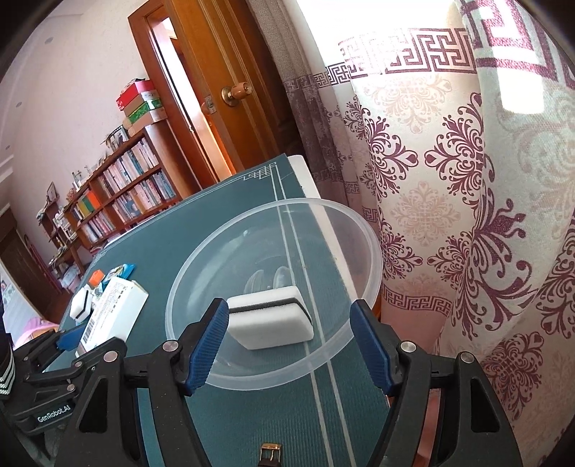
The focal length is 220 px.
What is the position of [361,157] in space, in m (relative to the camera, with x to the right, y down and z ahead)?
(0.183, -0.213, 0.502)

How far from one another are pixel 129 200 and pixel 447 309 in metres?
1.898

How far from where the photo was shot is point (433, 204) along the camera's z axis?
0.225m

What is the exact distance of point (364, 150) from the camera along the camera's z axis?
1.573 ft

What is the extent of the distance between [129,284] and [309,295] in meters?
0.165

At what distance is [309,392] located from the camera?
13.7cm

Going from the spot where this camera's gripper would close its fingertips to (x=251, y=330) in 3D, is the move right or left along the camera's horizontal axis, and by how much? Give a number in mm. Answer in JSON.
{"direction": "left", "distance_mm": 29}

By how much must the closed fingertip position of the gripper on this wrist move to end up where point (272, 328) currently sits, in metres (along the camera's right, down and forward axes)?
(-0.012, 0.025, 0.023)

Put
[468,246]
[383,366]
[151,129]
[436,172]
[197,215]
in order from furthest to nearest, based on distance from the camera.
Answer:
1. [151,129]
2. [197,215]
3. [468,246]
4. [436,172]
5. [383,366]

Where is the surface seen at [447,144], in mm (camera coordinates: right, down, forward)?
(168, -105, 171)

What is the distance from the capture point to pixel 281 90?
0.806 m

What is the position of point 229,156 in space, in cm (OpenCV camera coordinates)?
(-17.7, -26.3, 62.0)

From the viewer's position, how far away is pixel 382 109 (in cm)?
18.6

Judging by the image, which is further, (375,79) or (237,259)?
(237,259)

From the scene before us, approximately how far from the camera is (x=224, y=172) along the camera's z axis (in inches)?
61.28

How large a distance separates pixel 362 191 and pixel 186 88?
4.655 feet

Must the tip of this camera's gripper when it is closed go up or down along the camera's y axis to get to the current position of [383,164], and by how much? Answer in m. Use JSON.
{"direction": "up", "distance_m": 0.131}

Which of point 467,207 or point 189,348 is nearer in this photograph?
point 189,348

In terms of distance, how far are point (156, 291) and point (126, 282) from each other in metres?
0.164

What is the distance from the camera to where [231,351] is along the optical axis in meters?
0.183

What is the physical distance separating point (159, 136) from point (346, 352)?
1.464m

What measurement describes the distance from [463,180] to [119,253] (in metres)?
0.756

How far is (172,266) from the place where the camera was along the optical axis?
1.108 ft

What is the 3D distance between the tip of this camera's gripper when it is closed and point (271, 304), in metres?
0.030

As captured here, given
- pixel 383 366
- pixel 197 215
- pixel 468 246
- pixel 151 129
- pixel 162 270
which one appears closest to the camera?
pixel 383 366

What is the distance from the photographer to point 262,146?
2.333 feet

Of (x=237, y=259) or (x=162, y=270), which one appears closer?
(x=237, y=259)
